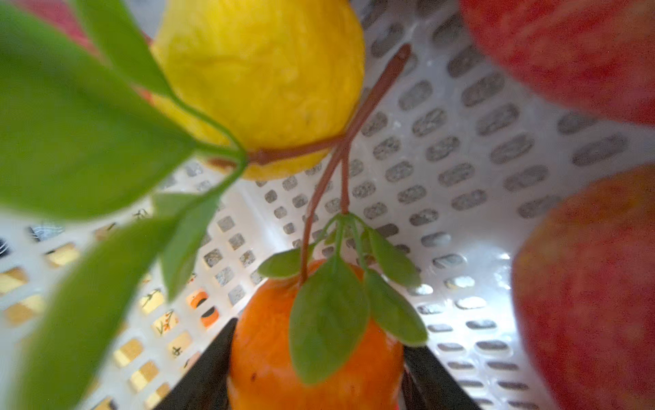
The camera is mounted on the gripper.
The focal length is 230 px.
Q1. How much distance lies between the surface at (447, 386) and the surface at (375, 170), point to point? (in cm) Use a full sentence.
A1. As the crow flies, the surface at (447, 386) to the surface at (375, 170) is 6.6 centimeters.

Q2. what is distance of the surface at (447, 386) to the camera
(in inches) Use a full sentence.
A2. The distance between the lens and the surface at (447, 386) is 2.5 inches.

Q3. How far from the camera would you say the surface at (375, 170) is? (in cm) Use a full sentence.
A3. The distance from the camera to the surface at (375, 170) is 9.0 centimeters.

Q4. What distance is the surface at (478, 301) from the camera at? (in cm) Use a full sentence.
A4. The estimated depth of the surface at (478, 301) from the camera is 8.9 centimeters.

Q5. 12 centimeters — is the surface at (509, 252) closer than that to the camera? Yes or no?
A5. Yes

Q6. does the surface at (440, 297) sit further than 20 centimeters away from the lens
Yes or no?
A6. No

